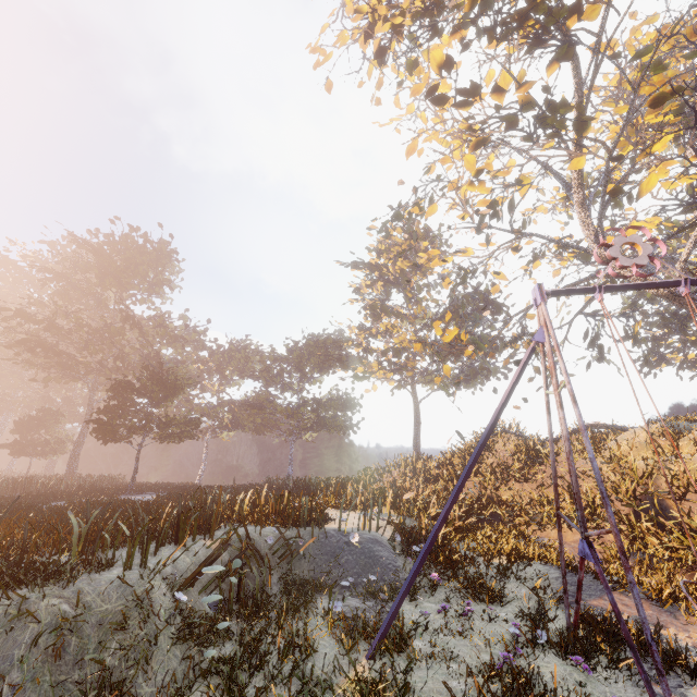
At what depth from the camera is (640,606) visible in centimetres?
415

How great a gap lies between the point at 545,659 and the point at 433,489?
12.5 metres

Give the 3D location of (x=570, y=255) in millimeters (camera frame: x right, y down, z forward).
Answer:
(15859, -6663, 24938)

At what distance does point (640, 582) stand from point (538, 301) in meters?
7.59

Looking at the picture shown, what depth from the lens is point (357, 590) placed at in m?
8.58

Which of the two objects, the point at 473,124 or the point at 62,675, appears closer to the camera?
the point at 62,675

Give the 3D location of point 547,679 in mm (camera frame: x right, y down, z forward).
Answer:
(2849, 4738, 4996)

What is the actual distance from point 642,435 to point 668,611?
435 inches

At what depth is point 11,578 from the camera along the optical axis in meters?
5.45

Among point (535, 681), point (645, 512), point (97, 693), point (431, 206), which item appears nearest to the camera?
point (97, 693)

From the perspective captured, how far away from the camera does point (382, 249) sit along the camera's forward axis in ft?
141

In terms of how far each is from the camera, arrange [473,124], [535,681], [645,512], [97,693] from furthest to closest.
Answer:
1. [473,124]
2. [645,512]
3. [535,681]
4. [97,693]

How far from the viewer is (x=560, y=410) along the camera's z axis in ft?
19.9

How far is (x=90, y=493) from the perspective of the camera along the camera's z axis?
67.2 feet

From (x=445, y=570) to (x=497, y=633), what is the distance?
295 centimetres

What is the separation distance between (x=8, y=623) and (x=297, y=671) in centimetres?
406

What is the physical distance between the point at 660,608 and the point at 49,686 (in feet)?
35.9

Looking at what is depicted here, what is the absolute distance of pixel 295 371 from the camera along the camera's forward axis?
4194 centimetres

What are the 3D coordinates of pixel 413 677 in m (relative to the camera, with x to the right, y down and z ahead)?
(0.93, 4.74, 5.02)

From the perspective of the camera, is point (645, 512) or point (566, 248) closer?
point (645, 512)

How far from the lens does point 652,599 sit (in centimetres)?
770

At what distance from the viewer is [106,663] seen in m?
4.89
